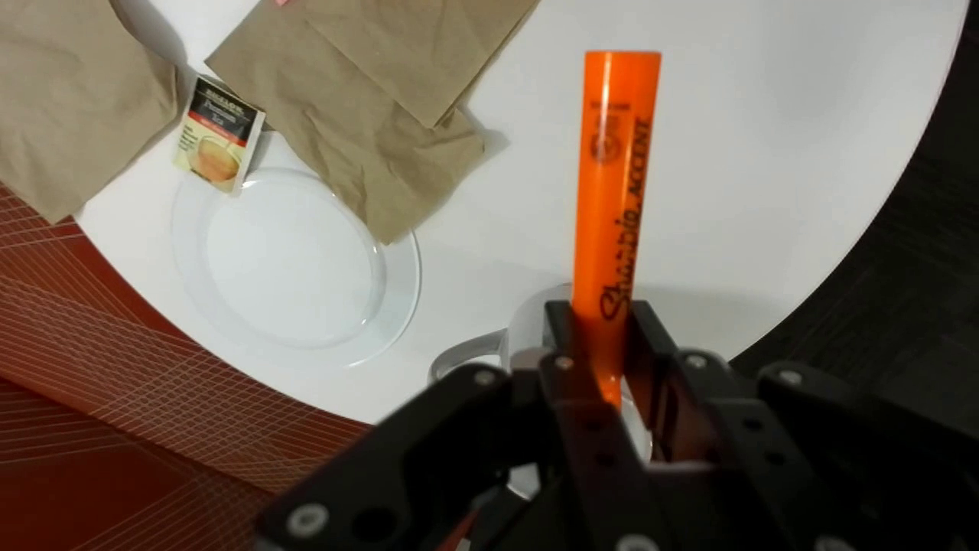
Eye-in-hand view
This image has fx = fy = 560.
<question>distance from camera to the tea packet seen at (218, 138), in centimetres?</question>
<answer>Depth: 36.3 centimetres.</answer>
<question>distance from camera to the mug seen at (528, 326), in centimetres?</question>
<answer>Depth: 34.2 centimetres.</answer>
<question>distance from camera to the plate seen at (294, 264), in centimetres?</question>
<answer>Depth: 40.5 centimetres.</answer>
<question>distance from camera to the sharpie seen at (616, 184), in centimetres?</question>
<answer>Depth: 13.3 centimetres.</answer>
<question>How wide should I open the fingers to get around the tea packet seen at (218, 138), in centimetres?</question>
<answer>About 5.2 centimetres, judging by the image.</answer>
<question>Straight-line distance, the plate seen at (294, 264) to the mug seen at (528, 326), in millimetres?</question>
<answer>181 millimetres</answer>
